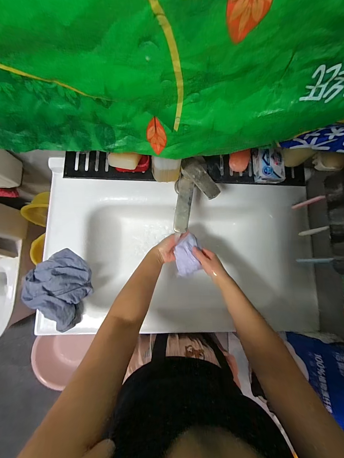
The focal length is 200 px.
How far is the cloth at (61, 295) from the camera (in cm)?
53.6
